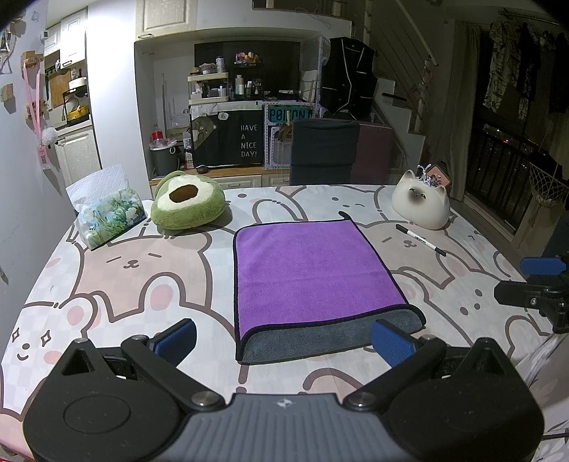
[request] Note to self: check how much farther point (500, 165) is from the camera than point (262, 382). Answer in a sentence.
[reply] The additional distance from the camera to point (500, 165), beyond point (262, 382), is 170.6 centimeters.
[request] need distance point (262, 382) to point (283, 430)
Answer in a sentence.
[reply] Taking depth into account, point (262, 382) and point (283, 430) are 30.6 centimeters apart.
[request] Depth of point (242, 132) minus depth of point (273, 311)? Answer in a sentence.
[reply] The depth offset of point (242, 132) relative to point (273, 311) is 163.8 centimeters.
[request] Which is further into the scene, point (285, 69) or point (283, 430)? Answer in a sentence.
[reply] Checking point (285, 69) against point (283, 430), the farther from the camera turns out to be point (285, 69).
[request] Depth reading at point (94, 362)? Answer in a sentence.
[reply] The range from the camera to point (94, 362) is 6.9 centimeters.
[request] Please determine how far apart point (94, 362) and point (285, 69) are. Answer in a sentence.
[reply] From point (94, 362) to point (285, 69) it is 265.2 centimeters.
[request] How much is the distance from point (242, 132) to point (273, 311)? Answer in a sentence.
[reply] distance from point (242, 132) to point (273, 311) is roughly 203.4 centimeters
